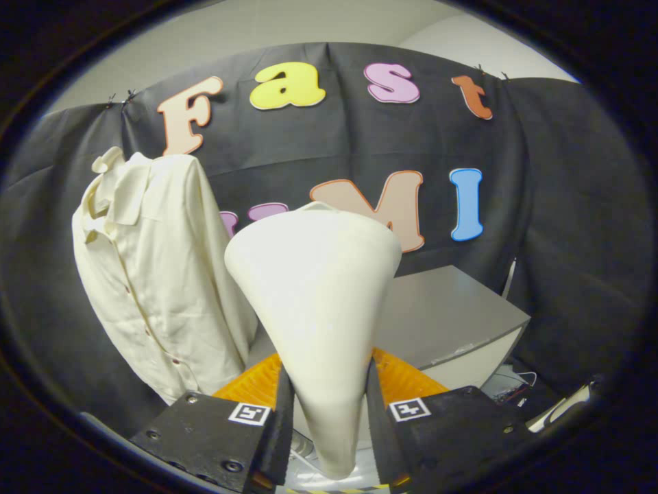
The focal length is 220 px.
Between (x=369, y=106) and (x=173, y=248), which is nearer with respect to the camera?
(x=173, y=248)

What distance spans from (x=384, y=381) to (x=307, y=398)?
0.138 ft

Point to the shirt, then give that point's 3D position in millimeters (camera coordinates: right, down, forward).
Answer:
[155,274], at (-277, 49, 268)

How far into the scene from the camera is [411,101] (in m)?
0.527

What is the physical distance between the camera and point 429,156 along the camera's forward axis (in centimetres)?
59.0

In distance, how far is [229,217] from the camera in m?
0.606

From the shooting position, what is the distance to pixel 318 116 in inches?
20.97

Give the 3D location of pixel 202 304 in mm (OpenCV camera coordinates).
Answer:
(-193, 100, 285)

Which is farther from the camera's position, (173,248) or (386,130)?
(386,130)

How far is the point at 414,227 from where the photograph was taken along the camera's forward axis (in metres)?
0.658

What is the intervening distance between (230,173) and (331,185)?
299 millimetres

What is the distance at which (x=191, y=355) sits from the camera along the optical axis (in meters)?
0.303

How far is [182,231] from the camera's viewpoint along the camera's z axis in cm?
25.9

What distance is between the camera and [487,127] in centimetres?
56.0

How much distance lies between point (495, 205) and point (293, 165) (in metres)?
0.756

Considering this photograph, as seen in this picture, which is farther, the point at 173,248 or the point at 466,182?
the point at 466,182

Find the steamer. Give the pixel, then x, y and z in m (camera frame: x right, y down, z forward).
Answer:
[317,295], at (-0.005, 0.025, 0.097)

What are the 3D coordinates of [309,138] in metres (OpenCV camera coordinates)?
(-0.056, -0.350, 0.553)

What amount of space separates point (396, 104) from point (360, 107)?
12.2 centimetres
